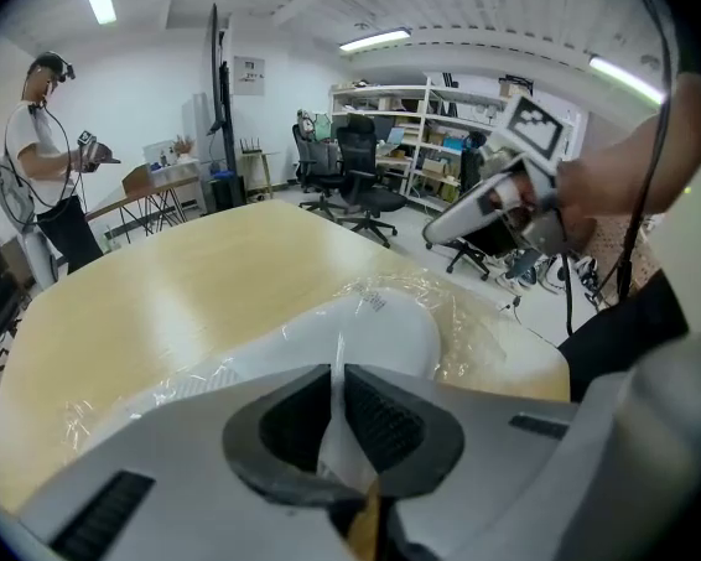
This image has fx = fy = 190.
- closest to cam between the surface at (367, 341) and the surface at (270, 281)? Tell me briefly.
- It looks like the surface at (367, 341) is nearer.
- Could you estimate how far the surface at (294, 157) is from the camera? Tell me briefly.
- About 286 cm from the camera.
- More than 300 cm between the camera and the surface at (388, 229)? (yes/no)
- No.
- camera to the surface at (182, 256) distance pls
Tell me briefly.
- I'd say 21 cm.
- Would you say the surface at (437, 221) is behind the surface at (462, 126), depth-wise, from the camera's view? (yes/no)
- No.
